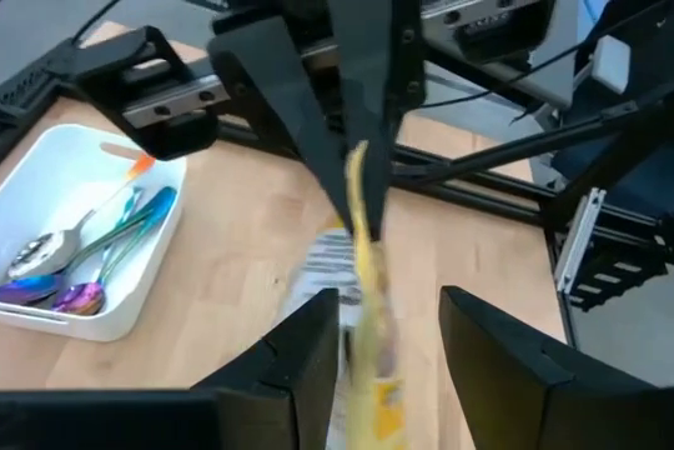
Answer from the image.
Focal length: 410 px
Which side of the fingers is the white bin at (x=59, y=183) on, and how far over? Use a full sentence.

The TCP must translate sideways to align with the white bin at (x=59, y=183), by 0.316 m left.

Looking down the gripper's axis, how far ahead of the tips is the white bin at (x=59, y=183)? Use a full sentence.

The remaining forward travel before the fingers are even with the white bin at (x=59, y=183) is 0.314 m.

